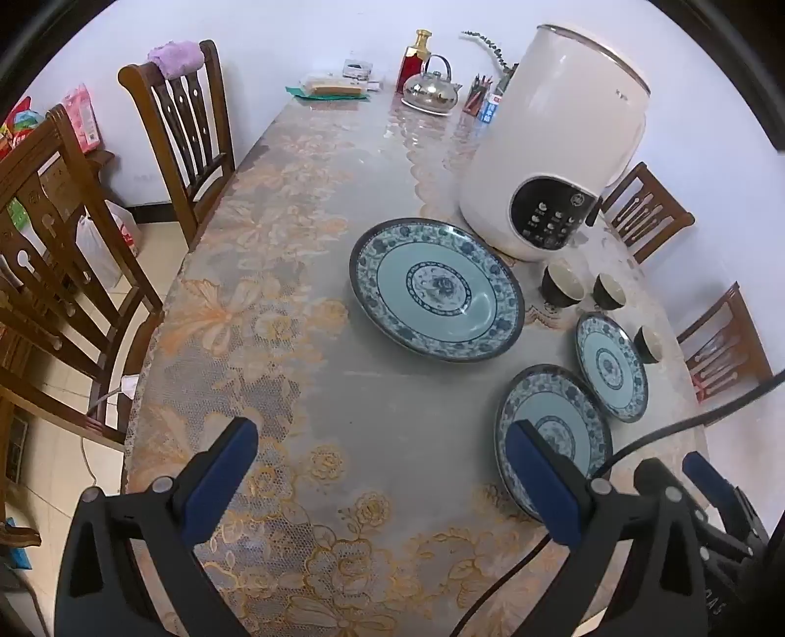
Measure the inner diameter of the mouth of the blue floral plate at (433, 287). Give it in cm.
Approximately 16.1 centimeters.
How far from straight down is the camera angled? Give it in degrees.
Approximately 37°.
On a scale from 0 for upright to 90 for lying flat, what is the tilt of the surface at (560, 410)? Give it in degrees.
Approximately 85°.
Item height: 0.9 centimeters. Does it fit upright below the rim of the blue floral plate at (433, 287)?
Yes.
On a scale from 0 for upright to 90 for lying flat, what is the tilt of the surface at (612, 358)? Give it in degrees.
Approximately 89°.
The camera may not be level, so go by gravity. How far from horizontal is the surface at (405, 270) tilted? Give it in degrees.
Approximately 3°.
